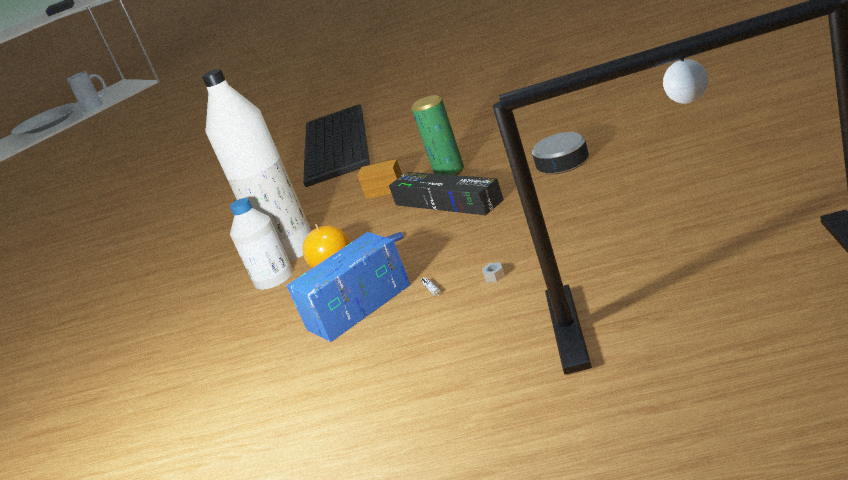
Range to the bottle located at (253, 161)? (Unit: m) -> About 1.33 m from the camera.
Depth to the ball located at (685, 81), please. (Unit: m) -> About 0.85 m.
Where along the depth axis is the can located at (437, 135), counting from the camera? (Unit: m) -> 1.45 m, roughly.
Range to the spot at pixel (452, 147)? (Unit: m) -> Close to 1.47 m.
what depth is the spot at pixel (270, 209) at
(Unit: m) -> I'd say 1.37 m.
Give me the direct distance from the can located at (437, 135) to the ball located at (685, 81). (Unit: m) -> Just about 0.65 m.
